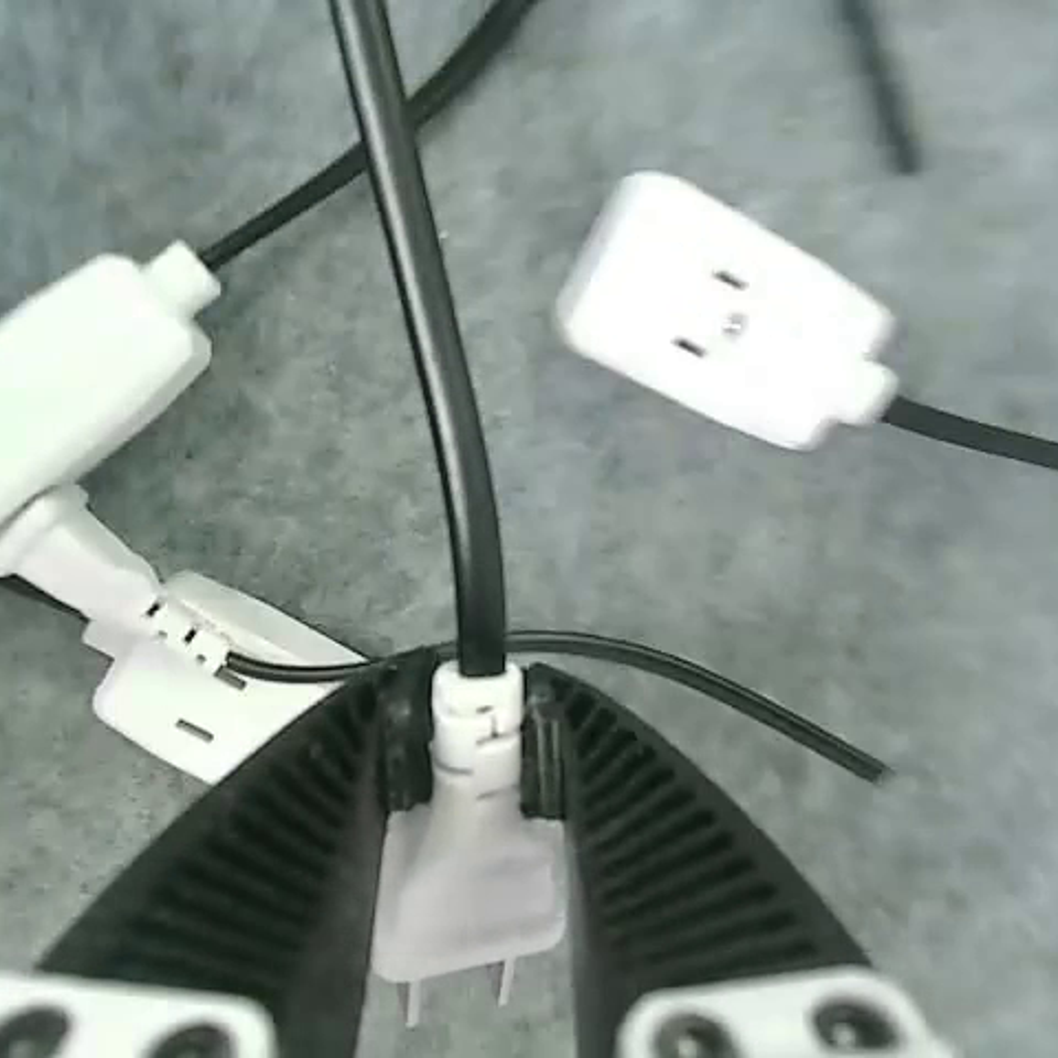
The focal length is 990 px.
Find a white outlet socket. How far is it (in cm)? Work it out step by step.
Position in the image: (724, 309)
Opposite edges: (694, 409), (779, 239)
Span in the image = sqrt((779 - 694)^2 + (409 - 239)^2) = 190 px
Real span ≈ 3.0 cm
Distance from the camera = focal length * real span / span in the image = 990 * 3.0 / 190 = 15.6 cm
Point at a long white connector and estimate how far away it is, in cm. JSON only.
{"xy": [25, 430], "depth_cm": 14.3}
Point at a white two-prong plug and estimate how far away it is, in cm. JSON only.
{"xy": [459, 871], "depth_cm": 12.6}
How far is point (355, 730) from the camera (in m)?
0.113
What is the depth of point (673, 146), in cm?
16.9
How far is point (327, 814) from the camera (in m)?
0.100
